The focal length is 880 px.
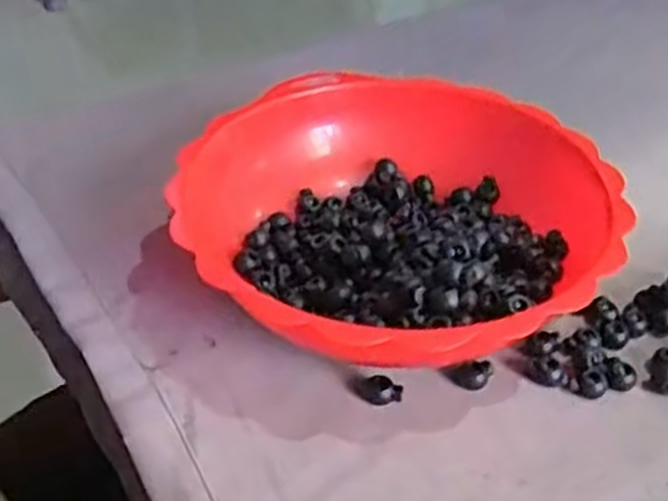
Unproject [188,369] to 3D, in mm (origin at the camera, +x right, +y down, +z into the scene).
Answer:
(-78, 64, 469)

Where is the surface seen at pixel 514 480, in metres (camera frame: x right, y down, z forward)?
(0.085, 0.109, 0.416)

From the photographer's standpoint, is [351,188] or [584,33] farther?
[584,33]

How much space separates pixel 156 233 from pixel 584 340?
0.269 metres

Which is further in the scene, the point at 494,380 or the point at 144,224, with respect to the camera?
the point at 144,224

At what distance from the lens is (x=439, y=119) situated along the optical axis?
56.3 centimetres

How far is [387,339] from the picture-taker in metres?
0.393

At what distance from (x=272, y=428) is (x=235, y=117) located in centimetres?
20.3

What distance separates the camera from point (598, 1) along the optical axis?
899mm

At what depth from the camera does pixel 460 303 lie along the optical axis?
0.418 meters

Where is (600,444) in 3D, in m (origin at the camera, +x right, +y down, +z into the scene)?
(0.132, 0.096, 0.433)

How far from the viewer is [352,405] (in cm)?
45.4

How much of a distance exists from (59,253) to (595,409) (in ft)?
1.076

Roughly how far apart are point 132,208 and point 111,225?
0.070 ft

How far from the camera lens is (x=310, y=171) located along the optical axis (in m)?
0.555

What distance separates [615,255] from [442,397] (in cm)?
11.4

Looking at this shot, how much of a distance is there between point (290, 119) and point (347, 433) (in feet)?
0.696

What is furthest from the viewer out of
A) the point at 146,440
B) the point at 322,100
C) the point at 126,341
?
the point at 322,100

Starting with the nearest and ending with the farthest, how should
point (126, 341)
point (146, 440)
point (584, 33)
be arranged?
point (146, 440)
point (126, 341)
point (584, 33)

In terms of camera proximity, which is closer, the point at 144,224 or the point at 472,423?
the point at 472,423

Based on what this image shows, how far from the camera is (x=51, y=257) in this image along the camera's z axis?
54.0cm

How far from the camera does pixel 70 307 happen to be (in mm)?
506

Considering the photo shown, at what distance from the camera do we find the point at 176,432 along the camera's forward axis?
16.93 inches
